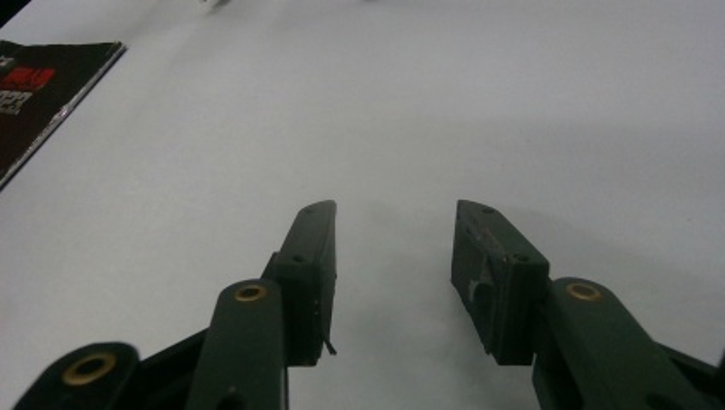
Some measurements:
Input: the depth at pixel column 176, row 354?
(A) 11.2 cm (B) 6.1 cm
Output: (B)
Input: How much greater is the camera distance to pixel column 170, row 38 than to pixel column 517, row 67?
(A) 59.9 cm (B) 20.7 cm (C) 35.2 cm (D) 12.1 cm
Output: (D)
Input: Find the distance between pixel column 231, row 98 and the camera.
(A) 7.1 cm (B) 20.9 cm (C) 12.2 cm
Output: (B)
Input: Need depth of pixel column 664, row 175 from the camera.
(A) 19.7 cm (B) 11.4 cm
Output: (B)
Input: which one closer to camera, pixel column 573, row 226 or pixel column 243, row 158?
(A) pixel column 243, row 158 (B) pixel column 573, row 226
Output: (B)
